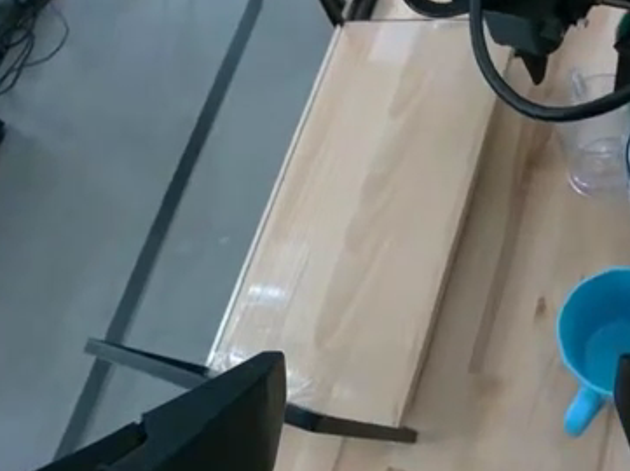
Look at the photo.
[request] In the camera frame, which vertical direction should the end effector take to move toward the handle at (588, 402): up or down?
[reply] Down
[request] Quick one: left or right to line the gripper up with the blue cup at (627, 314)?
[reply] Right
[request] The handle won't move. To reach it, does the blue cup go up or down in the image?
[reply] Down
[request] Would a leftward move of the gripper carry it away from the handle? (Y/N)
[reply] Y
